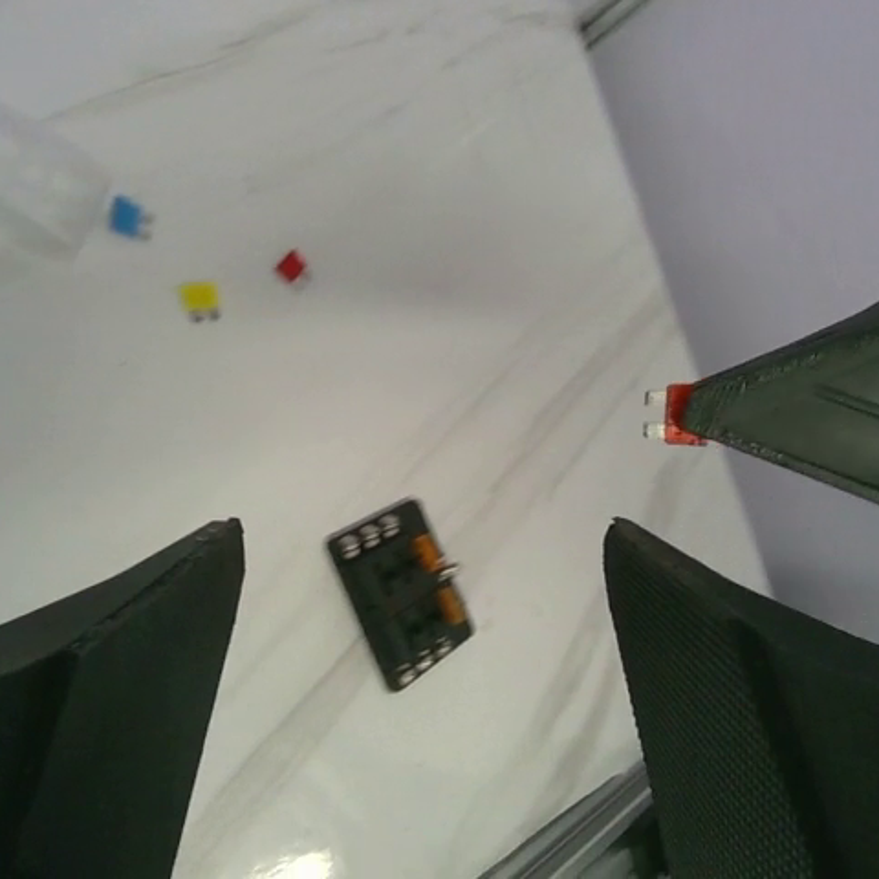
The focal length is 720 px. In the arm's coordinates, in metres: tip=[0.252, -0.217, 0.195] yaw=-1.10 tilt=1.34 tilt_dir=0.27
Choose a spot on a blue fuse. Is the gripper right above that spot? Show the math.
Blue fuse: at (132, 220)
Going straight down, the gripper lands at: (91, 626)
Gap right in the picture ≈ -0.015 m, ignoring height (the point only appears right of the landing spot because of the viewpoint)
Gap up in the picture ≈ 0.192 m
Picture right, in the arm's axes = (cos(yaw), sin(yaw)) = (cos(-1.10), sin(-1.10)) = (0.454, -0.891)
Picture up, in the arm's axes = (-sin(yaw), cos(yaw)) = (0.891, 0.454)
Move = gap right × picture right + gap up × picture up = -0.015 × (0.454, -0.891) + 0.192 × (0.891, 0.454) = (0.164, 0.101) m
Goal = tip + move = (0.252, -0.217) + (0.164, 0.101) = (0.416, -0.116) m
Length of the move = √(0.164² + 0.101²) = 0.193 m
Lined up (within 0.02 m)? 0.193 ≥ 0.02, so no
